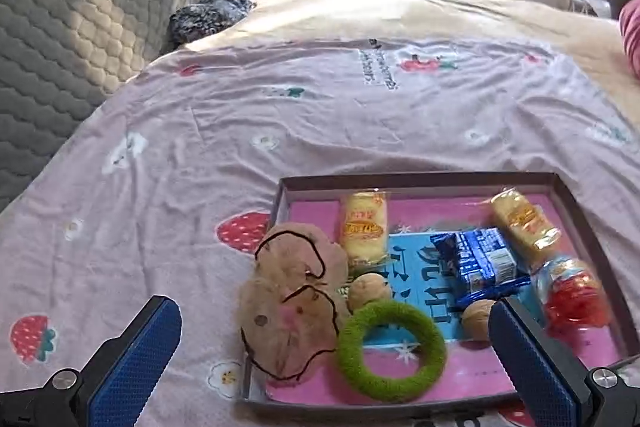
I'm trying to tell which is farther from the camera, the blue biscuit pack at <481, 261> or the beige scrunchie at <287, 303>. The blue biscuit pack is farther.
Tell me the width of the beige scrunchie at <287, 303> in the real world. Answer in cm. I'd estimate 7.3cm.
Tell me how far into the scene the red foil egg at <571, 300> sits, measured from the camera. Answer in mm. It's about 225mm away.
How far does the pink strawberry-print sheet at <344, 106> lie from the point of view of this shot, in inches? Around 20.7in.
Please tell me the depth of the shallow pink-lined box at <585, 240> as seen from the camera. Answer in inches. I'd estimate 11.9in.
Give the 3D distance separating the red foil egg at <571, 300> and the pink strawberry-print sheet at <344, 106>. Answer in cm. I get 39.8cm.
